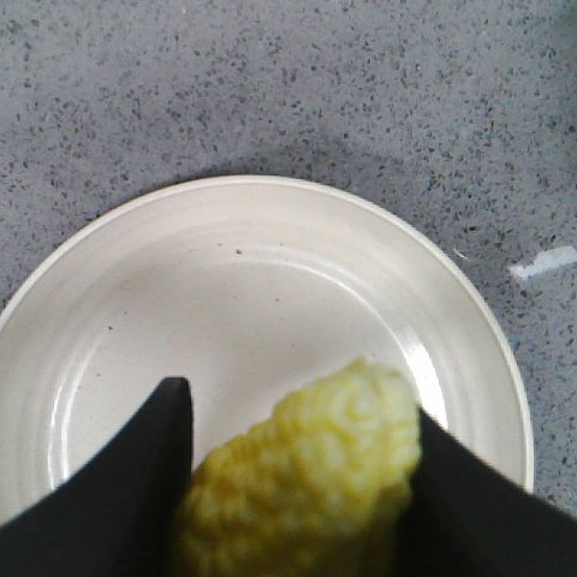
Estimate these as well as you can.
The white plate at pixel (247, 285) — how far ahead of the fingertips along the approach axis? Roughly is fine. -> 10cm along the approach axis.
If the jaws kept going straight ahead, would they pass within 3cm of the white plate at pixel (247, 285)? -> yes
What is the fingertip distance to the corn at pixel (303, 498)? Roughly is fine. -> Looks like 4cm.
